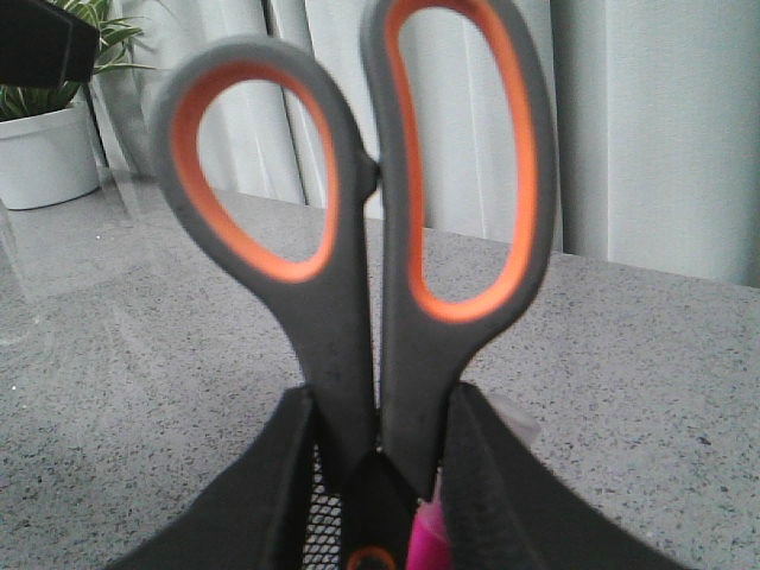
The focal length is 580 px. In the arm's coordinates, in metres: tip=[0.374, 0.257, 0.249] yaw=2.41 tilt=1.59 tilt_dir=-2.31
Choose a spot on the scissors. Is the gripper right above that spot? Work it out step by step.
Scissors: at (358, 334)
Going straight down, the gripper lands at: (387, 430)
Error right in the picture ≈ -0.001 m
Error up in the picture ≈ -0.010 m, ignoring height (the point only appears above the landing spot because of the viewpoint)
Picture right, in the arm's axes = (cos(yaw), sin(yaw)) = (cos(2.41), sin(2.41)) = (-0.744, 0.668)
Picture up, in the arm's axes = (-sin(yaw), cos(yaw)) = (-0.668, -0.744)
Move = error right · picture right + error up · picture up = -0.001 · (-0.744, 0.668) + (-0.010) · (-0.668, -0.744) = (0.007, 0.007) m
New position = tip + move = (0.374, 0.257) + (0.007, 0.007) = (0.381, 0.264) m
Length of the move = √(0.007² + 0.007²) = 0.010 m
Lined up (within 0.02 m)? 0.010 < 0.02, so yes
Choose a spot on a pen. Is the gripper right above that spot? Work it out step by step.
Pen: at (430, 540)
Going straight down, the gripper lands at: (387, 430)
Error right in the picture ≈ 0.005 m
Error up in the picture ≈ 0.003 m
Picture right, in the arm's axes = (cos(yaw), sin(yaw)) = (cos(2.41), sin(2.41)) = (-0.744, 0.668)
Picture up, in the arm's axes = (-sin(yaw), cos(yaw)) = (-0.668, -0.744)
Move = error right · picture right + error up · picture up = 0.005 · (-0.744, 0.668) + 0.003 · (-0.668, -0.744) = (-0.006, 0.001) m
New position = tip + move = (0.374, 0.257) + (-0.006, 0.001) = (0.368, 0.258) m
Length of the move = √((-0.006)² + 0.001²) = 0.006 m
Lined up (within 0.02 m)? 0.006 < 0.02, so yes
